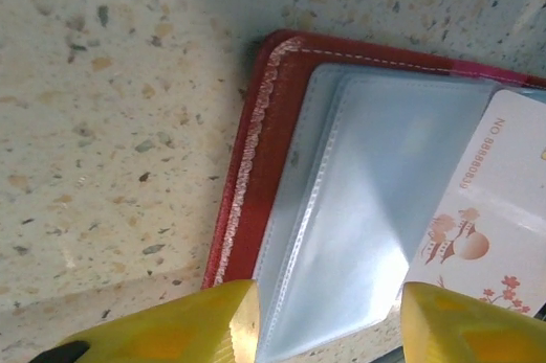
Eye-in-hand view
What left-right shift would put the TCP in line with the white credit card? No need to be exact. -> For the fingers to line up with the white credit card, the hand should shift 7 cm to the right.
How far is it, along the gripper's heading, from the fingertips to the white credit card? No need to be exact. -> In the pointing direction, the distance still to close between the jaws and the white credit card is 5 cm.
